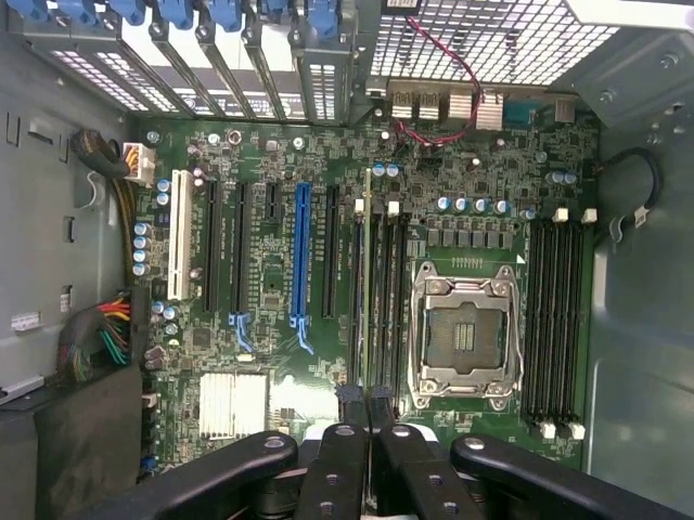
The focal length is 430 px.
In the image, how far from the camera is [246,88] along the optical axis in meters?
0.238

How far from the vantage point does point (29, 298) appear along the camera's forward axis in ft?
0.677

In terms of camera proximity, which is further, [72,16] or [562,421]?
[562,421]

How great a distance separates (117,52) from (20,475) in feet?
0.622

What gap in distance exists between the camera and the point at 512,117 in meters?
0.293

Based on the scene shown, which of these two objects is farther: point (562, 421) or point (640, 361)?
point (562, 421)

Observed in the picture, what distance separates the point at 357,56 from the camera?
0.714 ft

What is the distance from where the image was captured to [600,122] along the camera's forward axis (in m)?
0.302

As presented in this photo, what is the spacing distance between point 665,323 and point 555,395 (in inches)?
3.63

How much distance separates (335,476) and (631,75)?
0.769 feet

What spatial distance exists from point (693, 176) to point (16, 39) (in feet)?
1.091

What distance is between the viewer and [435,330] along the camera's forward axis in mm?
297

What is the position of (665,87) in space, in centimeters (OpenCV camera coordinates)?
(15.2, -8.5, 20.1)

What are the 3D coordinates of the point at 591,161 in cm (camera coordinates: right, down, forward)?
(17.5, -7.4, 30.2)

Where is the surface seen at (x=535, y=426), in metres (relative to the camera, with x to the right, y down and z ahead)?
(0.129, 0.110, 0.290)

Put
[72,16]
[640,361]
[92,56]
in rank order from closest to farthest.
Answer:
[72,16], [92,56], [640,361]

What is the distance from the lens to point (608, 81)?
0.741 ft

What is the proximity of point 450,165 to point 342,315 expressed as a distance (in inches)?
5.11

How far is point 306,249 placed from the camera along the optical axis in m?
0.293

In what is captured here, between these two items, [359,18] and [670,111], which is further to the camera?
[670,111]

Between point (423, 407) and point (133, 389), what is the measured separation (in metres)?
0.191

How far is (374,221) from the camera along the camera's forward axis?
29.3cm

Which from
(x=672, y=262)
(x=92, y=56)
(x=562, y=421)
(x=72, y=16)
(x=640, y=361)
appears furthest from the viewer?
(x=562, y=421)
